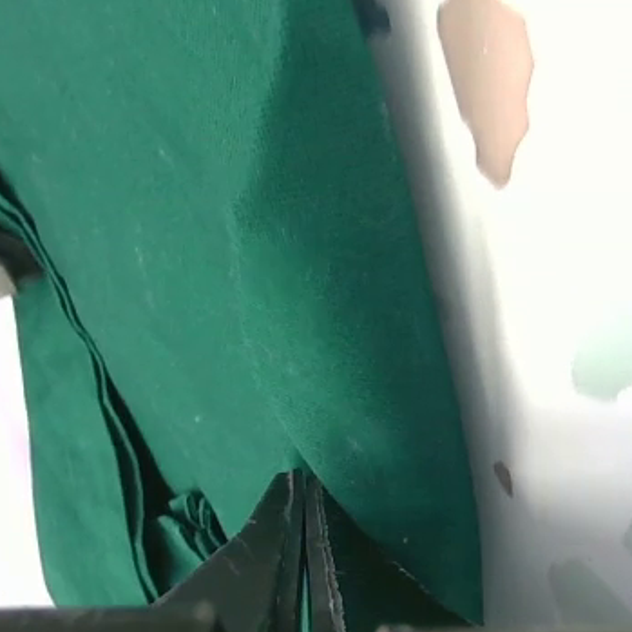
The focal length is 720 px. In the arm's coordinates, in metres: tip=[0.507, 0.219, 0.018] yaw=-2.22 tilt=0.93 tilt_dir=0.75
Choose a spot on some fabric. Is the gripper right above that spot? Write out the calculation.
Fabric: at (167, 116)
Going straight down, the gripper lands at: (324, 474)
Offset right in the image ≈ -0.046 m
Offset up in the image ≈ 0.063 m
Image right, in the arm's axes = (cos(yaw), sin(yaw)) = (cos(-2.22), sin(-2.22)) = (-0.605, -0.797)
Image up, in the arm's axes = (-sin(yaw), cos(yaw)) = (0.797, -0.605)
Move = offset right · image right + offset up · image up = -0.046 · (-0.605, -0.797) + 0.063 · (0.797, -0.605) = (0.078, -0.001) m
New position = tip + move = (0.507, 0.219) + (0.078, -0.001) = (0.585, 0.218) m
Distance to move = √(0.078² + (-0.001)²) = 0.078 m
Lined up (within 0.02 m)? 0.078 ≥ 0.02, so no
